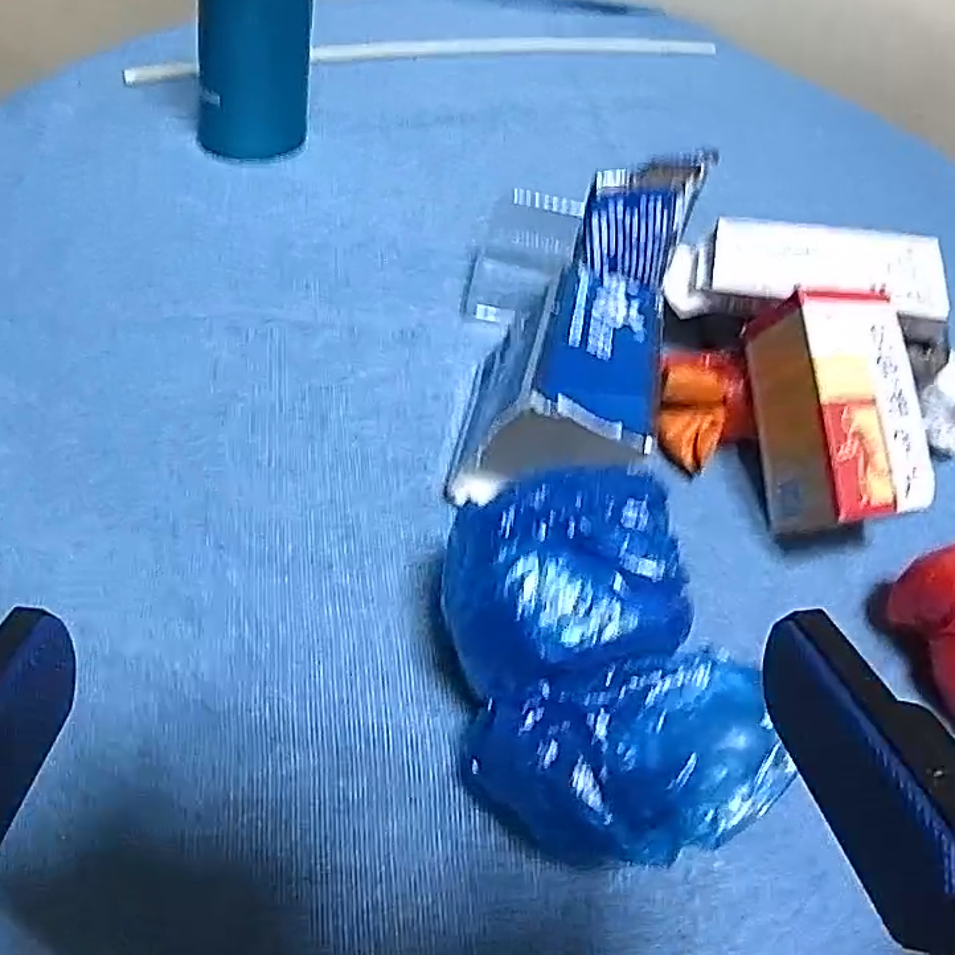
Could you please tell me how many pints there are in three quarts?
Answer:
Six pints
Not the length, the width: how wide is the crumpled blue plastic bag at (589, 654)?
Answer:
6.2 centimeters.
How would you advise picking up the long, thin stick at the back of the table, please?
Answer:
Please grip it gently near its middle so that it stays balanced and doesn't bend.
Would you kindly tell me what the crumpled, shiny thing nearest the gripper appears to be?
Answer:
It appears to be a scrunched-up piece of thin plastic, such as a bag.
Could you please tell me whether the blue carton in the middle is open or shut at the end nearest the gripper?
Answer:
It is open at that end.
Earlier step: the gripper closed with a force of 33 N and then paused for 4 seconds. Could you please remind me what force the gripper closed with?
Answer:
33 N
